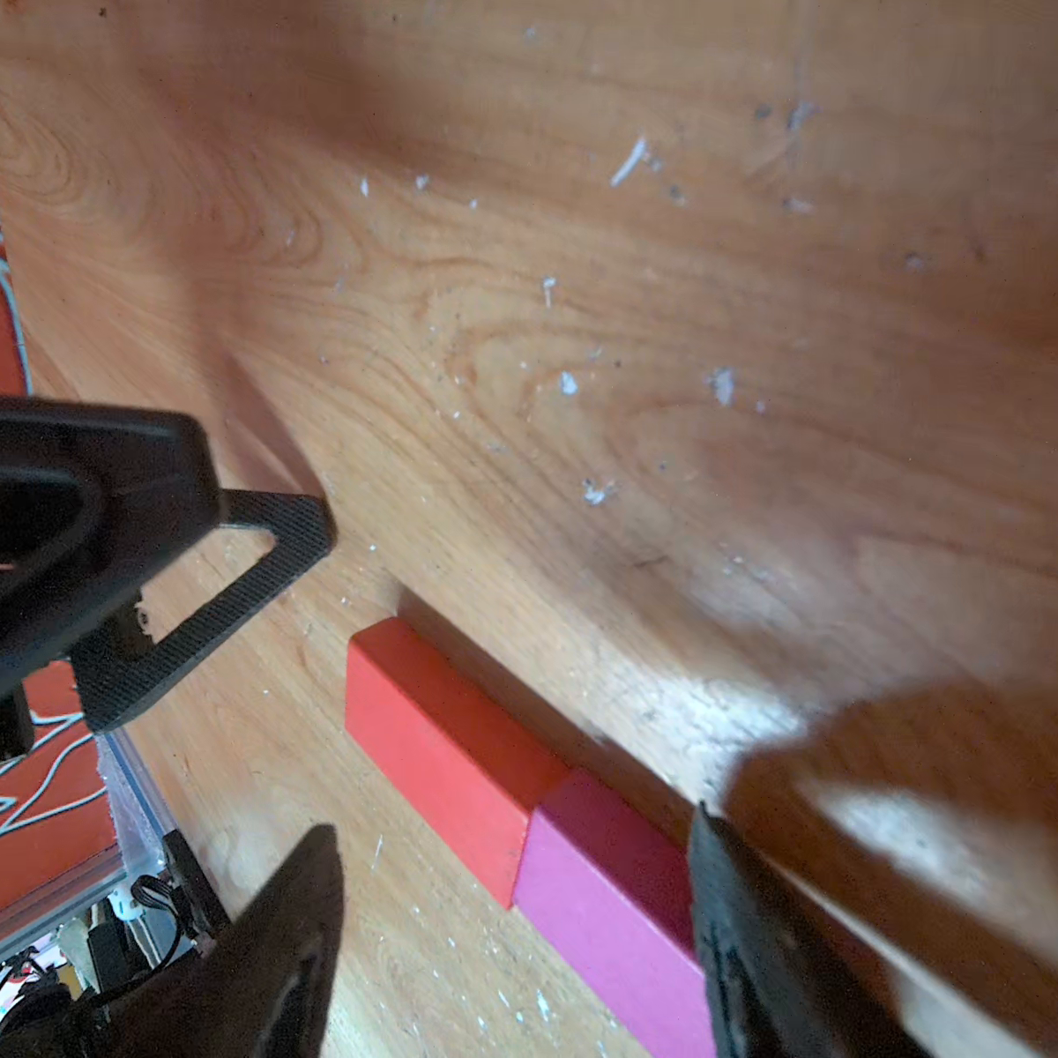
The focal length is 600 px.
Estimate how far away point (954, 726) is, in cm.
7.6
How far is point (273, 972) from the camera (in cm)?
6.7
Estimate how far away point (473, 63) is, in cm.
10.4
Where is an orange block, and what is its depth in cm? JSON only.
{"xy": [460, 758], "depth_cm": 12.5}
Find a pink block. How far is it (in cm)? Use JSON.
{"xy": [601, 879], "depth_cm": 10.3}
